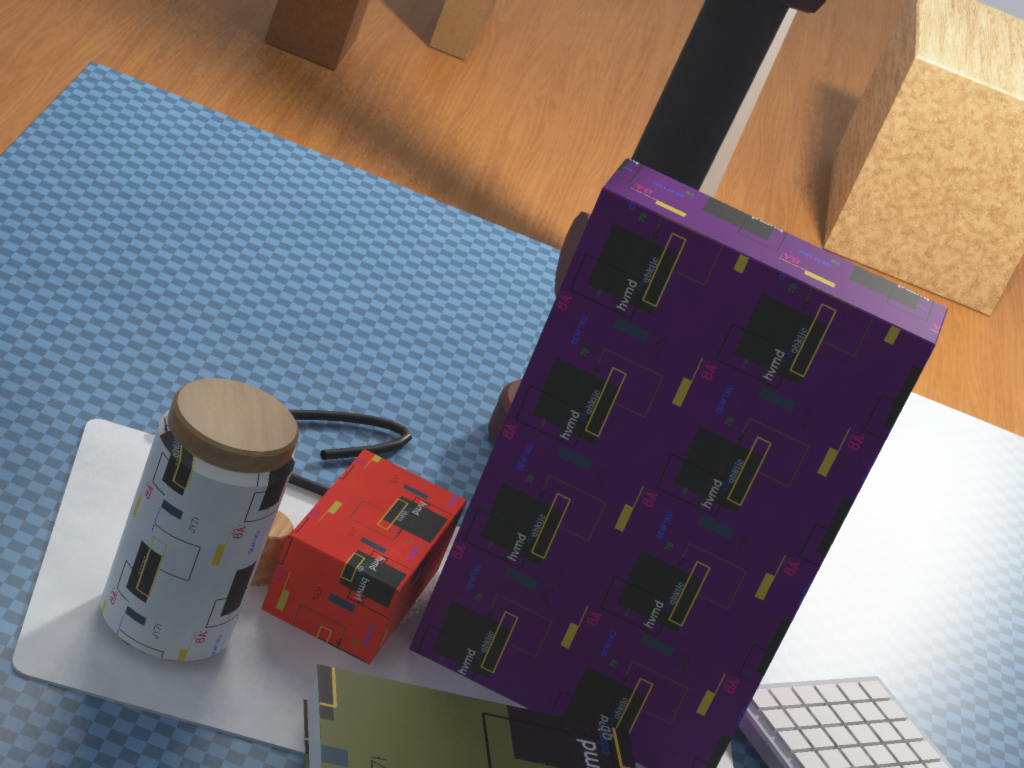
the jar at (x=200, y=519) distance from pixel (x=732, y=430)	29 centimeters.
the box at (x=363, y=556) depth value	136 centimeters.
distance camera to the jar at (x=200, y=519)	126 centimeters.
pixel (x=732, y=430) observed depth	128 centimeters.
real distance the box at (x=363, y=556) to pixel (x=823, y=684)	33 centimeters.
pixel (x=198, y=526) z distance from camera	126 centimeters.
